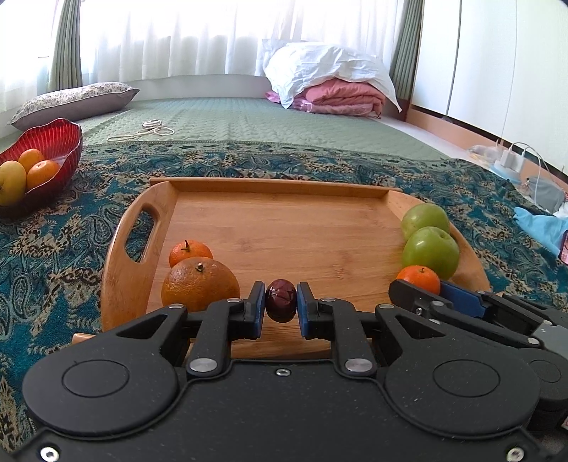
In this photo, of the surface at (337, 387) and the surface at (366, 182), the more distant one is the surface at (366, 182).
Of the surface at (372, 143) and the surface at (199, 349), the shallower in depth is the surface at (199, 349).
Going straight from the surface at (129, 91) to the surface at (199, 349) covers 133 centimetres.
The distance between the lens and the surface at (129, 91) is 99 centimetres.
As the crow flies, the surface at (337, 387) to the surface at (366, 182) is 43 centimetres.
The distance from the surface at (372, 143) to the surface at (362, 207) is 52 centimetres.
